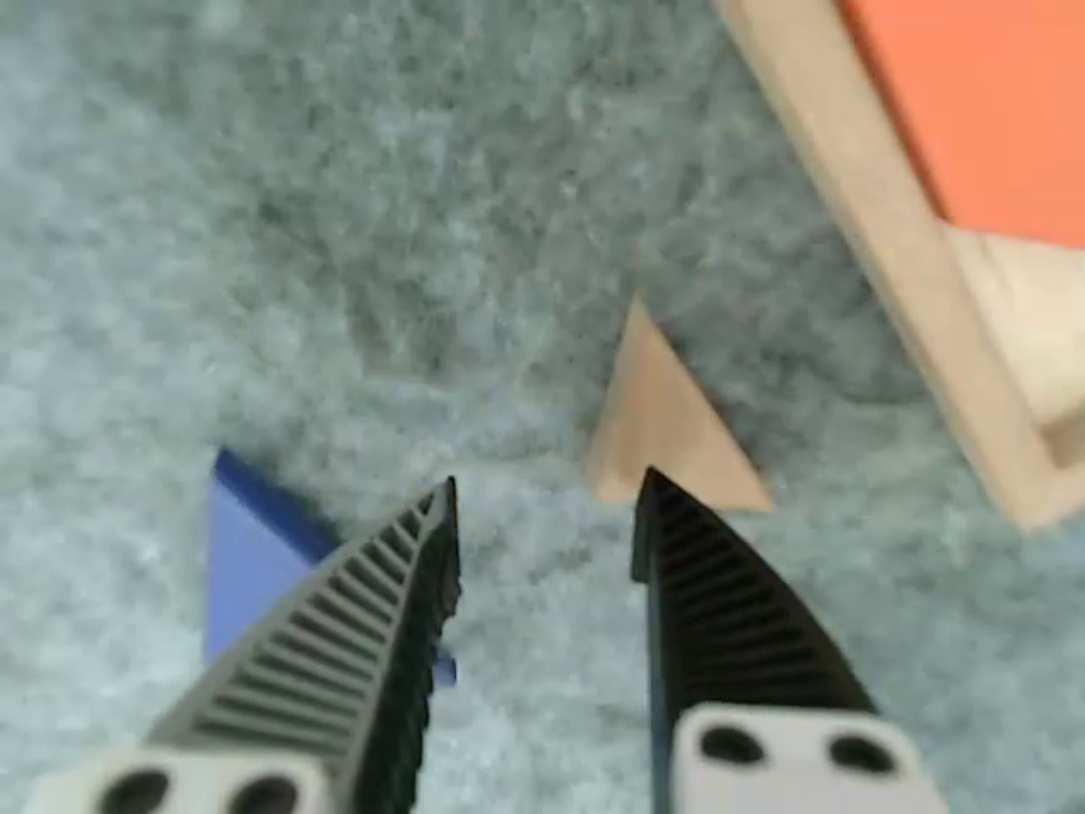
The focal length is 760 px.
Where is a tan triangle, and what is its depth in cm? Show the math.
Pixel: (665, 423)
Opposite edges: (589, 480), (705, 401)
Size in the image = √((705 - 589)² + (480 - 401)²) = 140 px
Real size ≈ 2.5 cm
Depth = focal length × real size / size in the image = 760 × 2.5 / 140 = 13.6 cm
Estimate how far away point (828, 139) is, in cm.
11.1
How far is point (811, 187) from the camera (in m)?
0.12
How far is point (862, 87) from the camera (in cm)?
10.8
